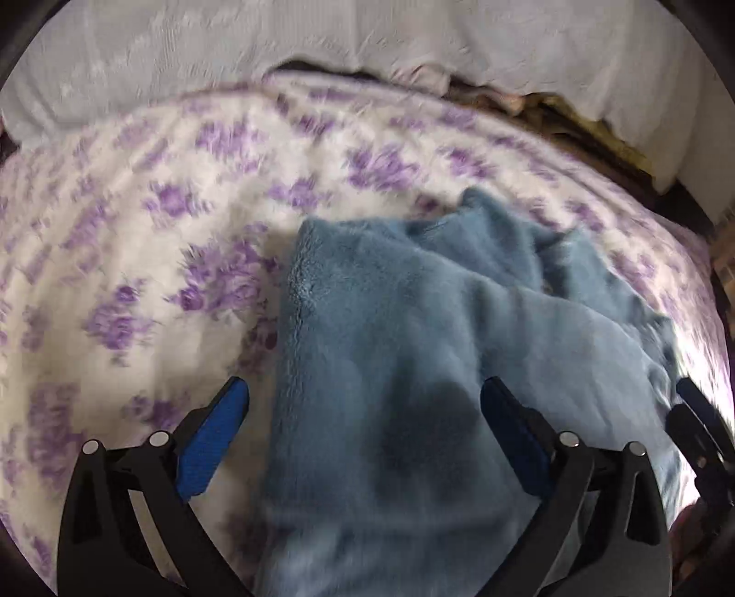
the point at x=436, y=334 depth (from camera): 124 mm
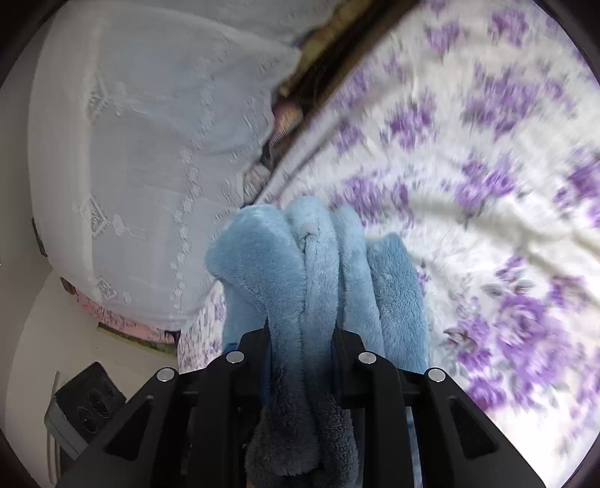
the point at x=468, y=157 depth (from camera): 114 mm
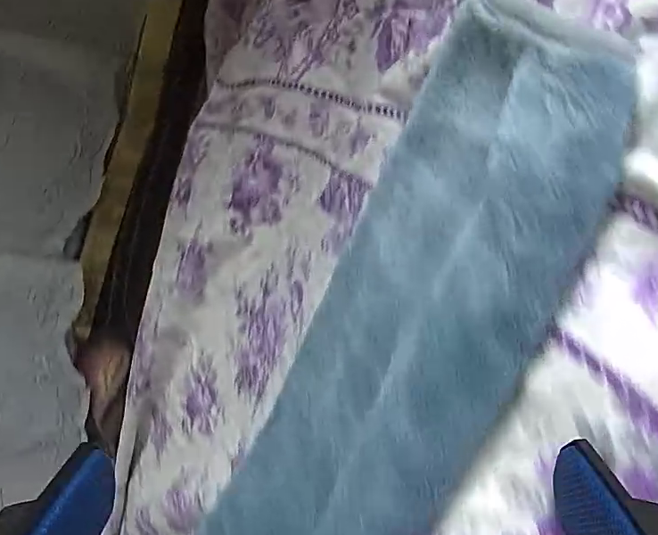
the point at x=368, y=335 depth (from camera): 185 mm
